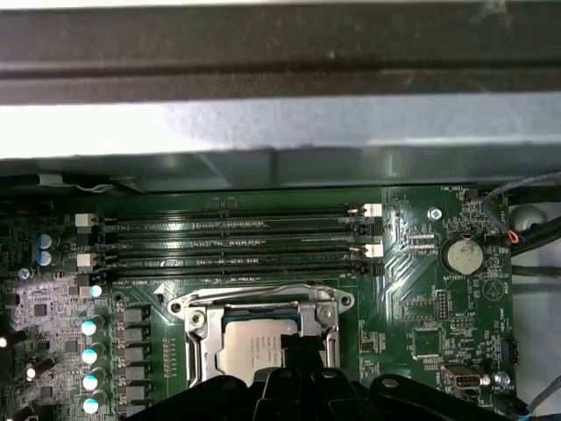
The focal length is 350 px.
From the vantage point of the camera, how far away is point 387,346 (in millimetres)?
194

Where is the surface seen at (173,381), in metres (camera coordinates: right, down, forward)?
(-0.059, 0.092, 0.190)

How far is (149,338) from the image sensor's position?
0.624 feet

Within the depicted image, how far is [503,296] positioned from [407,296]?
2.21 inches

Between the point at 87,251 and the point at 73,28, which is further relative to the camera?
the point at 87,251

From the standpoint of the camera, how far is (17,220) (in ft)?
0.62

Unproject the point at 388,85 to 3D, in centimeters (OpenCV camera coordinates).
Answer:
(1.4, -1.7, 4.5)

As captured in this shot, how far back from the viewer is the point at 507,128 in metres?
0.04

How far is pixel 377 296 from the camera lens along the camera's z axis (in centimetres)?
19.4

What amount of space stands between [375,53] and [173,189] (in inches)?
6.47

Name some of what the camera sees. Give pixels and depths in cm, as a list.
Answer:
- coin battery [461,256]: 18.9 cm
- cpu cover [259,307]: 18.9 cm

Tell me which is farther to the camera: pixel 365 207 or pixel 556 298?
pixel 556 298

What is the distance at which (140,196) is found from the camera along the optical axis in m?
0.19

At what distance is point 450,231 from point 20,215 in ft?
0.79

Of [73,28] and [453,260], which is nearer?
[73,28]

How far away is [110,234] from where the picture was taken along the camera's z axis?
0.611 feet

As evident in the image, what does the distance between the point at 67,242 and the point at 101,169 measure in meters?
0.07

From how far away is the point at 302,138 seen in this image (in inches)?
1.76
